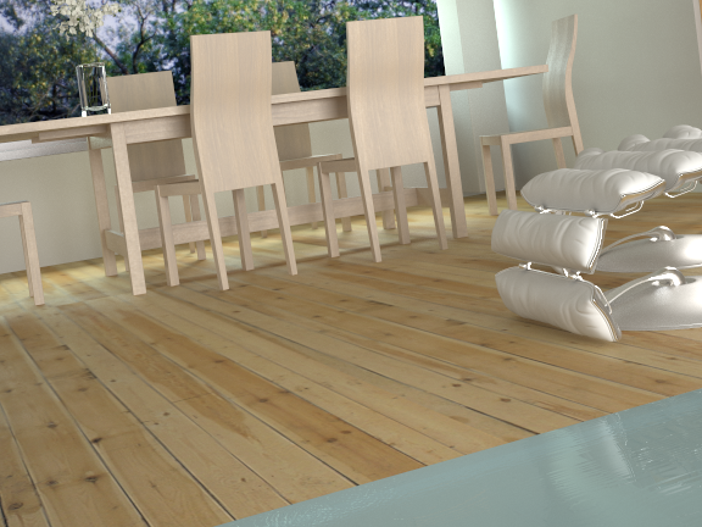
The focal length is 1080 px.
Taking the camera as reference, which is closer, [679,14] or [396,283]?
[396,283]

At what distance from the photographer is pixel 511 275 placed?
9.55 ft

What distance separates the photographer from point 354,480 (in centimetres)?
184

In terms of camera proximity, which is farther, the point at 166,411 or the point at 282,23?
the point at 282,23

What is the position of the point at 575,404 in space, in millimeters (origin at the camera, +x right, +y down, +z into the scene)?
(431, 268, 2084)

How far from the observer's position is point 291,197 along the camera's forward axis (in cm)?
696

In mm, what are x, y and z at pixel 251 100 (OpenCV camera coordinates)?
(-410, -671, 4443)

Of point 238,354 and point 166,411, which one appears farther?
point 238,354

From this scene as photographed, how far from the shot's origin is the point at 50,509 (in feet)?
6.31

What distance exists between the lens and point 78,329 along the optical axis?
12.7 feet

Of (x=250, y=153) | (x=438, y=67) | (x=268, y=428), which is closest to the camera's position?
(x=268, y=428)

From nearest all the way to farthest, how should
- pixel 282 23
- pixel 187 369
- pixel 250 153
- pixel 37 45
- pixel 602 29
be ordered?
1. pixel 187 369
2. pixel 250 153
3. pixel 602 29
4. pixel 37 45
5. pixel 282 23

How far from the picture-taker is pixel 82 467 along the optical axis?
2.15 m

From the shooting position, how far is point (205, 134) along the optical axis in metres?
4.35

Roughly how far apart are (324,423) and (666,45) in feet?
13.6

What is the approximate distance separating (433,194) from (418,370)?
2213 millimetres

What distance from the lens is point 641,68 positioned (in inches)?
232

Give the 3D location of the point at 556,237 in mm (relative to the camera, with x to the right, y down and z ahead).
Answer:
(487, -62, 2549)

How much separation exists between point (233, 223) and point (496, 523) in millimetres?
3738

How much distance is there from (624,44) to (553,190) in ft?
11.6

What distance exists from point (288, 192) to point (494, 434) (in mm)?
5085

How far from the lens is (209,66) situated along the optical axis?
168 inches

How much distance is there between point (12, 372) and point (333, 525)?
1848 mm
